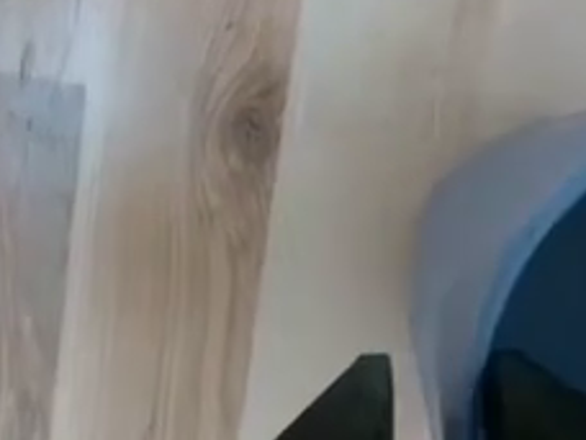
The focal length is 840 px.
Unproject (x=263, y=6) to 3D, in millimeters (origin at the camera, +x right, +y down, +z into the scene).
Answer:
(-7, -51, 202)

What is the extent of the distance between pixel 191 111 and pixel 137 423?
0.265 ft

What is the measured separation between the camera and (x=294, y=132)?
0.207m

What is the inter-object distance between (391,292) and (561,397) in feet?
0.415

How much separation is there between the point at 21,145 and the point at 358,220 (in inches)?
3.28

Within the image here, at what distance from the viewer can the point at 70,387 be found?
0.703 feet

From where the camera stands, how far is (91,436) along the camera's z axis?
216mm

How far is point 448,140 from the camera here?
8.16 inches

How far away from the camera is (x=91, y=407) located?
21.5 centimetres

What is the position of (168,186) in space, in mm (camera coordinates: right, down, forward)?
(-30, -8, 208)

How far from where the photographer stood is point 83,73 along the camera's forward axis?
20.3 centimetres

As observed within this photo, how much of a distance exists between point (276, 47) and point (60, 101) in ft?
0.174

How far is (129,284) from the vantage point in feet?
0.692

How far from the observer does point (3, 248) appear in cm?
20.9

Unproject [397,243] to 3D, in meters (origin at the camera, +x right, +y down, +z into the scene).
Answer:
(0.027, 0.006, 0.211)

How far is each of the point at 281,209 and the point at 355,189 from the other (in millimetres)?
19

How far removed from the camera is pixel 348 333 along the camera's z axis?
8.45 inches

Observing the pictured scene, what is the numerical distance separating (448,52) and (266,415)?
0.104 meters
